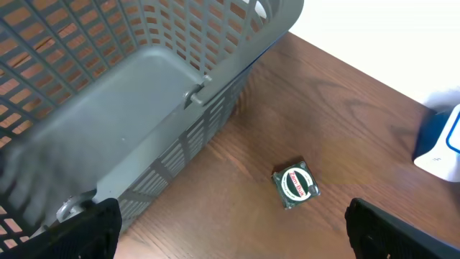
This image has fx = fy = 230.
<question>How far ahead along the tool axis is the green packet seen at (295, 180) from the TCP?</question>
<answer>25.1 cm</answer>
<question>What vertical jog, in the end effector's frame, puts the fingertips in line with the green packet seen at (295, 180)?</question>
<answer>down by 18.3 cm</answer>
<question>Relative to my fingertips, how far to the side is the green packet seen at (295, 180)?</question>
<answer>right by 10.8 cm</answer>
